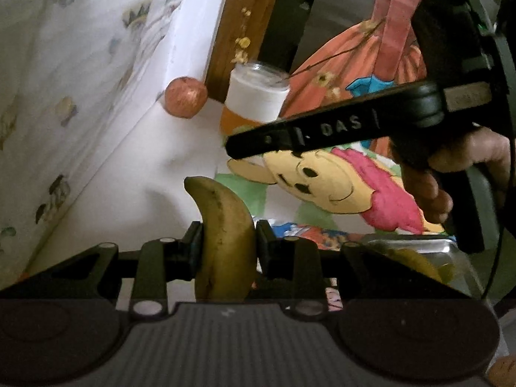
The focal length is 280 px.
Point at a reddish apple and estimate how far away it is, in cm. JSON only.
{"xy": [185, 97], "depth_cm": 39.2}
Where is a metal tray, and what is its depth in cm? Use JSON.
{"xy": [450, 251], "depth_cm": 27.8}
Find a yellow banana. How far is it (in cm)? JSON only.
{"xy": [226, 234], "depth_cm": 12.7}
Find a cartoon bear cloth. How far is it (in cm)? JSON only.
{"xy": [330, 182], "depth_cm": 37.7}
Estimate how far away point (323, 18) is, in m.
0.57
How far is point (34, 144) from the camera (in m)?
0.12
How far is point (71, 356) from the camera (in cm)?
3.8
